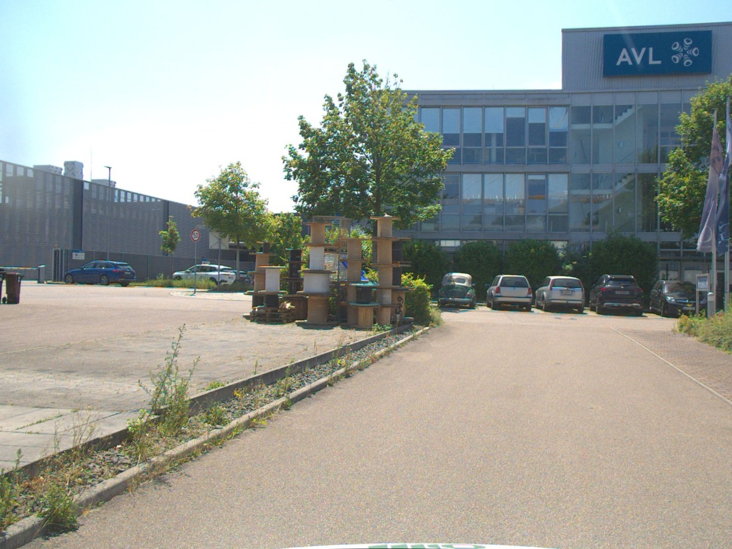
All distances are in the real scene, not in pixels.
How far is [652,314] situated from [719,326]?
1367 centimetres

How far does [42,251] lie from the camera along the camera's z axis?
64.4 m

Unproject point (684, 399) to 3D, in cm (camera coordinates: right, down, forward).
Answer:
(408, 152, 935)

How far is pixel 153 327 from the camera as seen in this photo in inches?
707

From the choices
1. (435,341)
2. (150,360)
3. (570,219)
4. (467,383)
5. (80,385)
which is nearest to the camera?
(80,385)

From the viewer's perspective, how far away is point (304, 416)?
27.3 feet

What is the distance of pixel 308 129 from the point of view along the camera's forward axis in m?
32.7

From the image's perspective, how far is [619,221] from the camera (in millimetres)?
42200

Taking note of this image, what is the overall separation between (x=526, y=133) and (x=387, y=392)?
33.9m

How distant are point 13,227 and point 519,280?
46.2m

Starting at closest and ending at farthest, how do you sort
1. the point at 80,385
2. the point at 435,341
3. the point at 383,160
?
the point at 80,385, the point at 435,341, the point at 383,160

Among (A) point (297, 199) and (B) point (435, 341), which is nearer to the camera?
(B) point (435, 341)

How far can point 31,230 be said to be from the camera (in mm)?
63041

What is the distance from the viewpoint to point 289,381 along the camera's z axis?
939cm

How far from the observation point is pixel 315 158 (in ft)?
104

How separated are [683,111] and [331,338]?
3170 cm

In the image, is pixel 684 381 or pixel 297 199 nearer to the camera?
pixel 684 381

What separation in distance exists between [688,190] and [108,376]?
2798 cm

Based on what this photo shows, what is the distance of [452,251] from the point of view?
4175 cm

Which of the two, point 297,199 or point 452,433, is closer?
point 452,433

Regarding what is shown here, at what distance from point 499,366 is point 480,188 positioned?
2987 centimetres

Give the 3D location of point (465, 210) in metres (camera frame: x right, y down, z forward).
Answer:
(5.62, -3.45, 41.75)

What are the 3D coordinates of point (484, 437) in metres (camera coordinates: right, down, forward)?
(1.15, 1.51, 7.15)
